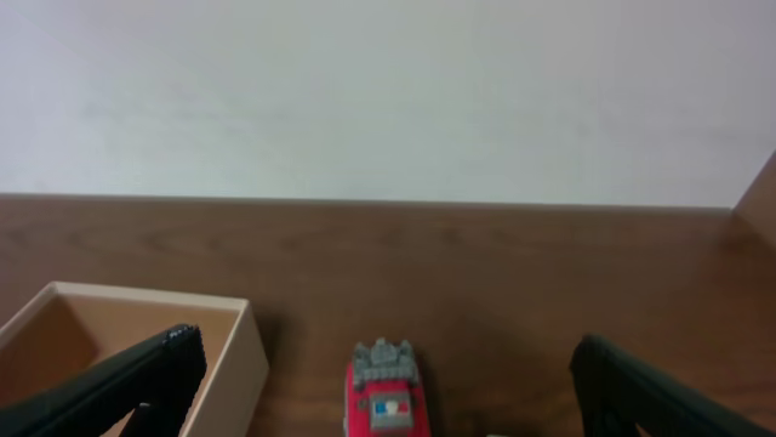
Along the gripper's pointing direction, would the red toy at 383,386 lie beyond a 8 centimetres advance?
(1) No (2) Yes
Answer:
(2) Yes
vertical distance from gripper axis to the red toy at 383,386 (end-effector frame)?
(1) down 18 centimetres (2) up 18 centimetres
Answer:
(1) down 18 centimetres
